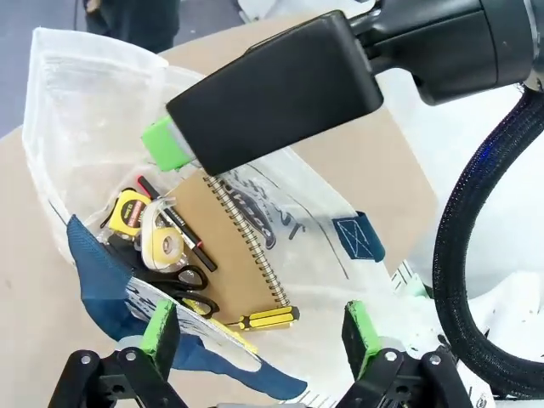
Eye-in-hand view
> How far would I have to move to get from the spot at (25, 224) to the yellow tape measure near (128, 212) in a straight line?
around 16.1 cm
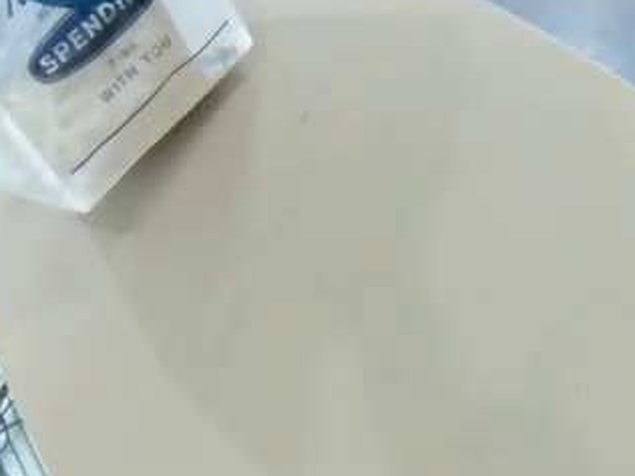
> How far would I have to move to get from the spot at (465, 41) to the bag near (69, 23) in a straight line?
around 34.8 cm
